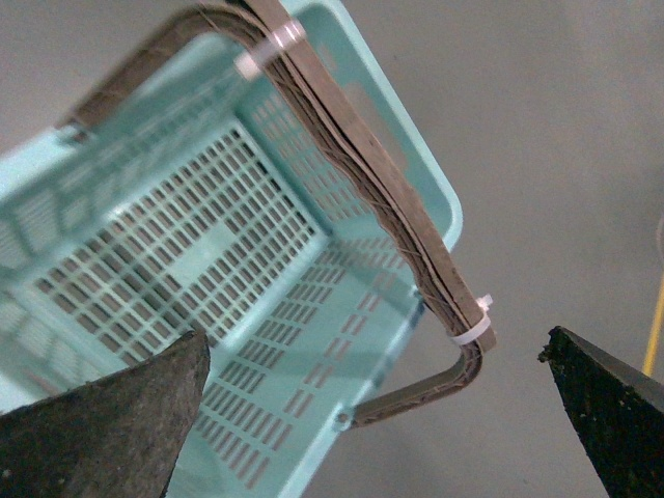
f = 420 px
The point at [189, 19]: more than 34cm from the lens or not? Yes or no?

no

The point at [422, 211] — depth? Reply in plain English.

The estimated depth of the point at [422, 211] from the camera is 23.1cm.

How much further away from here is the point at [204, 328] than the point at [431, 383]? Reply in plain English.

In this image, the point at [204, 328] is behind the point at [431, 383] by roughly 16.8cm.

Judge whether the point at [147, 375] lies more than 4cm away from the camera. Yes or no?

yes

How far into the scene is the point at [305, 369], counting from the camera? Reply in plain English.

Measured from the camera, the point at [305, 369] is 39.1cm away.

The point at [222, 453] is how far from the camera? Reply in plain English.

The camera's distance to the point at [222, 453] comes out to 35.8cm.

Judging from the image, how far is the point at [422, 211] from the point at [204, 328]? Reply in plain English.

The distance from the point at [422, 211] to the point at [204, 328] is 32.4cm.

